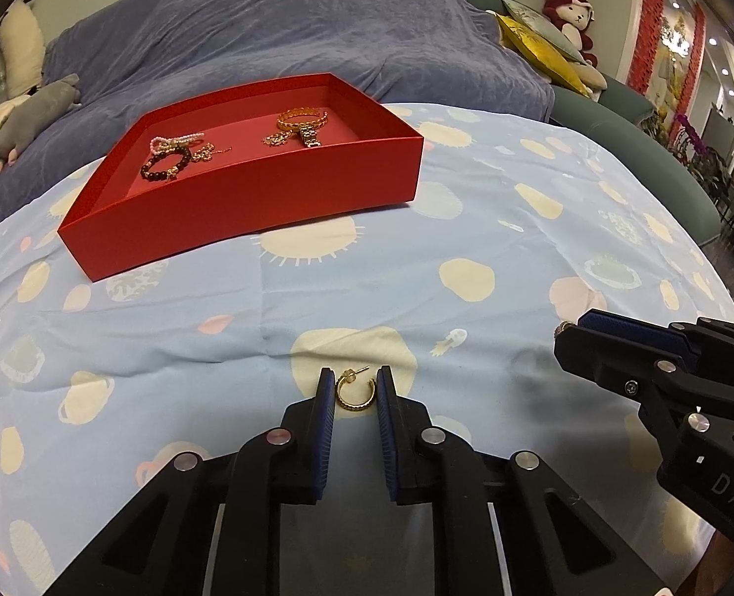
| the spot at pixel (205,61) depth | 69.1cm. |
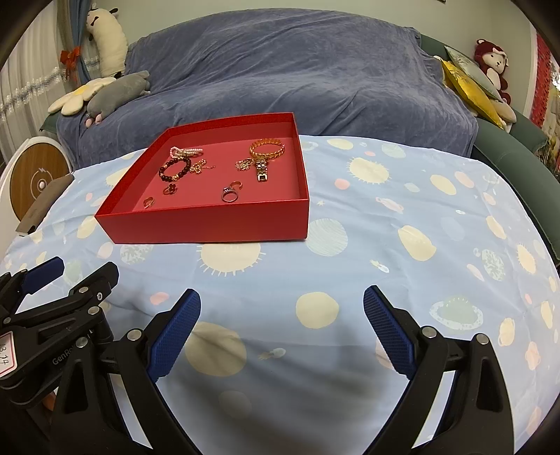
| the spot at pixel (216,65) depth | 88.7cm. |
